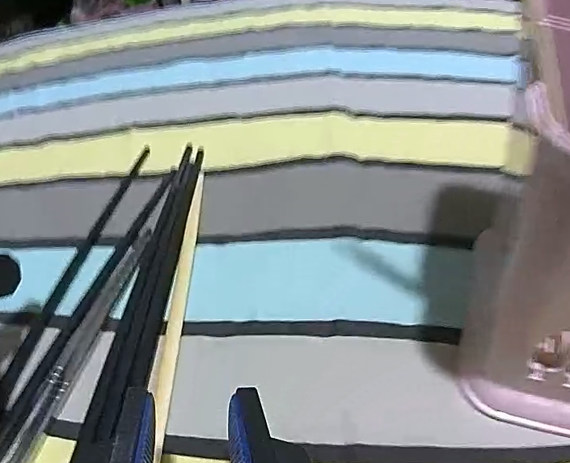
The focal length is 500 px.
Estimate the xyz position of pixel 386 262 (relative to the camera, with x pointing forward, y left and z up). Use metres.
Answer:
(0.216, -0.045, -0.013)

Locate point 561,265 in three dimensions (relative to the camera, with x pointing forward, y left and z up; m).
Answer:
(0.116, -0.073, -0.007)

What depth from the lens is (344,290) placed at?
0.681ft

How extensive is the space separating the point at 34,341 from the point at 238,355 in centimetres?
9.6

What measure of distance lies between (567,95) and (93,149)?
0.915 feet

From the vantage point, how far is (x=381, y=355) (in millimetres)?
184

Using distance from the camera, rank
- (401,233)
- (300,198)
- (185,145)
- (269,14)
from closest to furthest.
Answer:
1. (401,233)
2. (300,198)
3. (185,145)
4. (269,14)

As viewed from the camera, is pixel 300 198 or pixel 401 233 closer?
pixel 401 233

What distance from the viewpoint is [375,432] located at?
0.530 feet

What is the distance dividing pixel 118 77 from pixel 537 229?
0.359 m

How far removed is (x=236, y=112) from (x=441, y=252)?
164 millimetres

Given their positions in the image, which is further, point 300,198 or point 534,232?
point 300,198

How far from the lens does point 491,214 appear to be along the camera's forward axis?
0.233 meters

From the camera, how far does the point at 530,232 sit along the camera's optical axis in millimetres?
120

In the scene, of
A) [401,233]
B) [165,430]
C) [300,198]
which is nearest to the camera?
[165,430]

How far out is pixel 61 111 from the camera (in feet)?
1.167

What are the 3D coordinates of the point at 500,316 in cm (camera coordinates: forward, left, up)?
(14.8, -7.0, -2.5)

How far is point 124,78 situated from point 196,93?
8.3cm

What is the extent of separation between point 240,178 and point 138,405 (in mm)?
176

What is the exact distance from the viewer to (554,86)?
0.112 m

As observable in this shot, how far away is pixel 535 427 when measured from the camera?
155 millimetres

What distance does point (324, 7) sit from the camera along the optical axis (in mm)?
445

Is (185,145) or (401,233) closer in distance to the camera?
(401,233)
